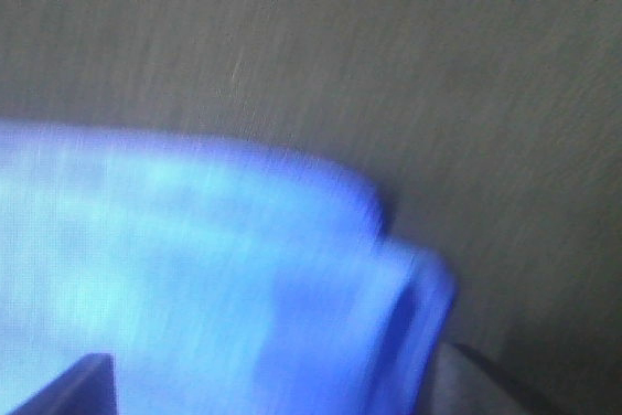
Q1. How far from the tips of my gripper is the towel at (267,328)?
(A) 28mm
(B) 46mm
A1. (B) 46mm

